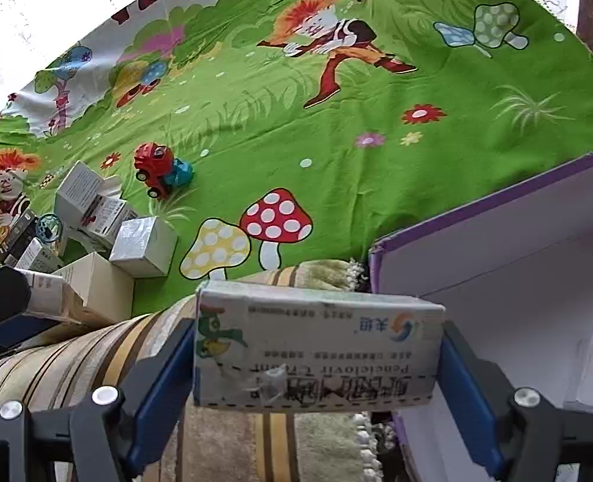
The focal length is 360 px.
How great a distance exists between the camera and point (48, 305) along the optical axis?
0.113 m

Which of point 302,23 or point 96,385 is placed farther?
point 302,23

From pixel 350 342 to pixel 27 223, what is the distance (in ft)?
1.524

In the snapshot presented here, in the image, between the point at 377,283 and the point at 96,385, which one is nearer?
the point at 96,385

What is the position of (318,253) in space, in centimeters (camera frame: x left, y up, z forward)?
(-1.5, -0.8, 24.3)

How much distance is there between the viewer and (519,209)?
0.703ft

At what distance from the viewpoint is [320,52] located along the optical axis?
0.388m

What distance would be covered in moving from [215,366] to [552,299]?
0.286m

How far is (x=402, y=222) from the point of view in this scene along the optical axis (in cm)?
22.5

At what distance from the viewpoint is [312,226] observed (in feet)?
0.840

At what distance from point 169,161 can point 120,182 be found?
11.2cm

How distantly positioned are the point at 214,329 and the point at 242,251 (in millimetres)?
181

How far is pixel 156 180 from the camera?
32.5 centimetres

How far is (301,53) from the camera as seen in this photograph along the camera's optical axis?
0.404m

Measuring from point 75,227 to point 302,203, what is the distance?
0.269m

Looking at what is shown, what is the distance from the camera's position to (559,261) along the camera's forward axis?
0.261 meters

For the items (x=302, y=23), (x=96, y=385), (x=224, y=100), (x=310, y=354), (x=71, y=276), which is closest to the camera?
(x=310, y=354)

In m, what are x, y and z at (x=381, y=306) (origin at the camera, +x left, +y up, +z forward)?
(-0.024, -0.019, 0.099)

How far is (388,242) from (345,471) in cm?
13.7

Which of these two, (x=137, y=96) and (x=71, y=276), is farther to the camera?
(x=137, y=96)

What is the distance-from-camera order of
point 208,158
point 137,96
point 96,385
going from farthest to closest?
point 137,96 > point 208,158 > point 96,385

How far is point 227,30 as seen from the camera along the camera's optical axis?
1.645ft

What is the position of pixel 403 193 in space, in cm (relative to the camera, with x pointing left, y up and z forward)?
(-7.2, 3.1, 23.4)
